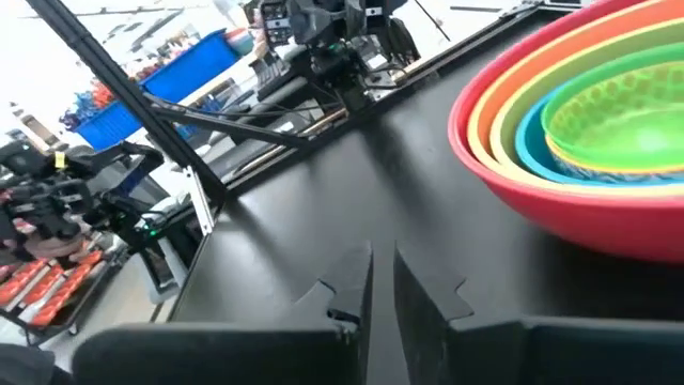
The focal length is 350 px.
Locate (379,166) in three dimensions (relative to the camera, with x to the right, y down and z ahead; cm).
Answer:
(5.5, -4.1, 51.9)

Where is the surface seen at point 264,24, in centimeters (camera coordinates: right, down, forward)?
(-11.2, -24.2, 49.0)

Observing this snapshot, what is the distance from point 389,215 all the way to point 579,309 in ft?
0.723

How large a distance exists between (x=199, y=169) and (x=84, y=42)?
0.979 ft

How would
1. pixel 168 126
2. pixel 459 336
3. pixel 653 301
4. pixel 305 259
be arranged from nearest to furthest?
pixel 459 336 < pixel 653 301 < pixel 305 259 < pixel 168 126

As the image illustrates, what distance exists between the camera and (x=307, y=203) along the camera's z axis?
1.837 feet

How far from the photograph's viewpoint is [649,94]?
26.0 centimetres

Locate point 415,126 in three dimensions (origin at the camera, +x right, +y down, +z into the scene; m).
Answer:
(0.117, -0.109, 0.559)

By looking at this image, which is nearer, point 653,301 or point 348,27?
point 653,301

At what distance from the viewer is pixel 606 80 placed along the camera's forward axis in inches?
10.57

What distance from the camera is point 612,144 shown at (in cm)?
26.3

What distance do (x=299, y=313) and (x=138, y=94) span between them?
2.345 ft

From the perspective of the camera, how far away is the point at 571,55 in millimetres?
294

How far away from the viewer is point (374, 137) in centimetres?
61.7

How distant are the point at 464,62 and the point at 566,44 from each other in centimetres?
39.5

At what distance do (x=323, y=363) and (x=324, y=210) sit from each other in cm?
47.4

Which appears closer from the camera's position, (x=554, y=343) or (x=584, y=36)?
(x=554, y=343)

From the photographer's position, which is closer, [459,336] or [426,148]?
[459,336]

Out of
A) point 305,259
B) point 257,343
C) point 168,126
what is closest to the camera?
point 257,343

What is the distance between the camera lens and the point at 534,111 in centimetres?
27.8

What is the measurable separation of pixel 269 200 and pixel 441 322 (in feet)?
2.020

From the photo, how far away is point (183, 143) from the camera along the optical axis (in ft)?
2.364

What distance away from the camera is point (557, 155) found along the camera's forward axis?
233 millimetres
